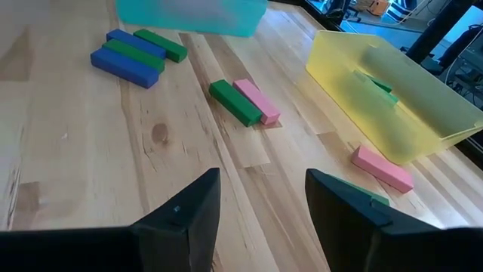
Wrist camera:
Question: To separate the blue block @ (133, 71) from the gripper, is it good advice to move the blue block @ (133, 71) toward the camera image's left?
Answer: Yes.

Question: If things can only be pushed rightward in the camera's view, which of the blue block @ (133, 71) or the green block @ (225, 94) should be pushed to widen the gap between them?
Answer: The green block.

